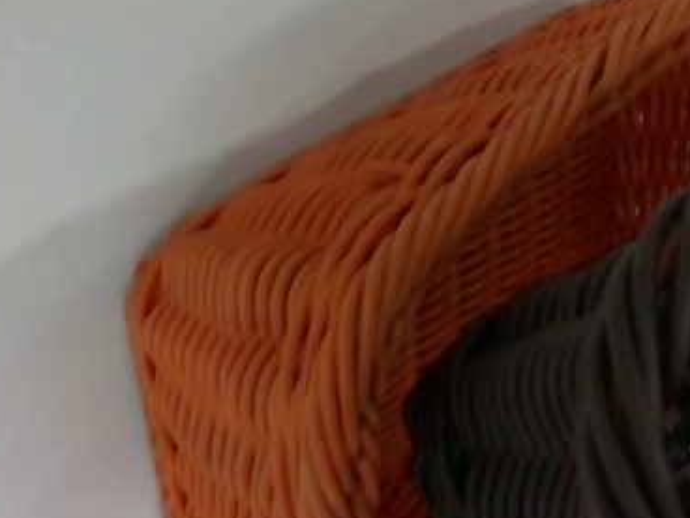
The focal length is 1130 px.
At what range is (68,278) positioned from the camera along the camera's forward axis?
0.254 meters

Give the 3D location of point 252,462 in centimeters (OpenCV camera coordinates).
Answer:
(-1.8, 4.1, 22.8)

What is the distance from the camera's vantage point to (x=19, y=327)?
9.78 inches

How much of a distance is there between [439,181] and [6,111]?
0.086 meters

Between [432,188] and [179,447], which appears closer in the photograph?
[432,188]

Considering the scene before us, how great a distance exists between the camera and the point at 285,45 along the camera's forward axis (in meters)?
0.282

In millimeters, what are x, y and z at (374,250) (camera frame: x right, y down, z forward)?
(5, -2, 205)

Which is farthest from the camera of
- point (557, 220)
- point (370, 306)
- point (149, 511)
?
point (557, 220)

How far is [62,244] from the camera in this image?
250 mm

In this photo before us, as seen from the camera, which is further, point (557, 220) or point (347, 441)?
point (557, 220)

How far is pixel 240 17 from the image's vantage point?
268 millimetres

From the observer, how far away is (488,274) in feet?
1.216

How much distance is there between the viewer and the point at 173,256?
253mm

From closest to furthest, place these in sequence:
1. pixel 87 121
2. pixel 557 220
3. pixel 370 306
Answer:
pixel 370 306, pixel 87 121, pixel 557 220

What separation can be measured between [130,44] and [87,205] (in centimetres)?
3.6

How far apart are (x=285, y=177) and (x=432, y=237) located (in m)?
0.069

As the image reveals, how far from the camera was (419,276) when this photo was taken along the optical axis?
203 millimetres

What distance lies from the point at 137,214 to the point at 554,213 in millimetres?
174

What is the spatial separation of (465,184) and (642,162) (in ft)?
0.699

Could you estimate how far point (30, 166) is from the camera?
23.8cm

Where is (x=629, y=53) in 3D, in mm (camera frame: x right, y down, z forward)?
(61, -45, 244)

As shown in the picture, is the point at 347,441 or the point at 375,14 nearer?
the point at 347,441
